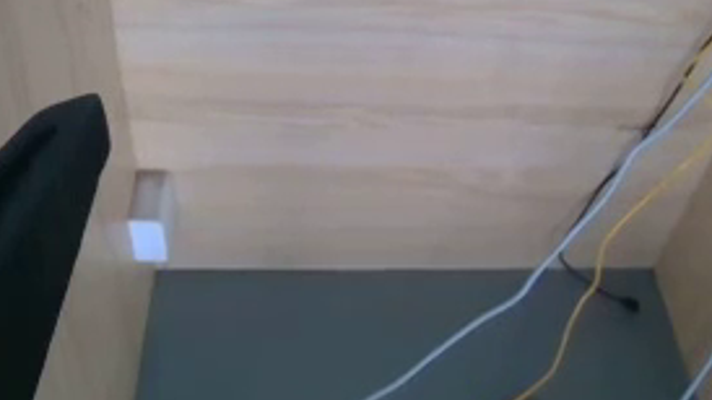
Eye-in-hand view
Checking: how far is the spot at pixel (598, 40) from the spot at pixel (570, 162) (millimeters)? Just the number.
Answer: 191
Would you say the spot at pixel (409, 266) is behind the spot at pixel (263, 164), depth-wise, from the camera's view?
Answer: Yes.
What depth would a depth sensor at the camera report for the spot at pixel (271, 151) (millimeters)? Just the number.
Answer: 1051
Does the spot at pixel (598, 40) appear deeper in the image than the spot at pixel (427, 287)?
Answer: No.
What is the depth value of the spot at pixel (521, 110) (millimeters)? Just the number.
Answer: 1032
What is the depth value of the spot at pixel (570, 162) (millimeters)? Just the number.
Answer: 1101
